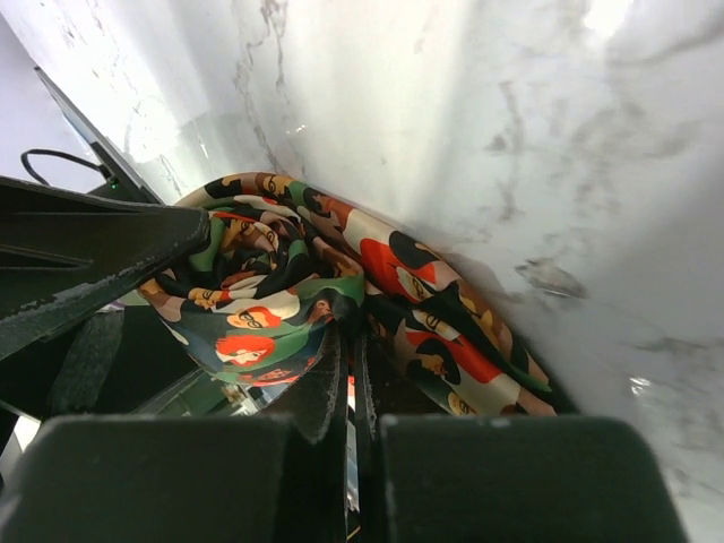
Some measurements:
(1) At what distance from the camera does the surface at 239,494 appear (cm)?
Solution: 3.1 cm
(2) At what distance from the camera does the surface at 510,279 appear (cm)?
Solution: 8.6 cm
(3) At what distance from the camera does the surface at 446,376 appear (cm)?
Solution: 10.4 cm
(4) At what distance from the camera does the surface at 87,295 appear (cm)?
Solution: 12.4 cm
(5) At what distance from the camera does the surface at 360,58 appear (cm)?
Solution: 8.2 cm
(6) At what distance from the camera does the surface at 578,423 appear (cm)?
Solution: 3.4 cm
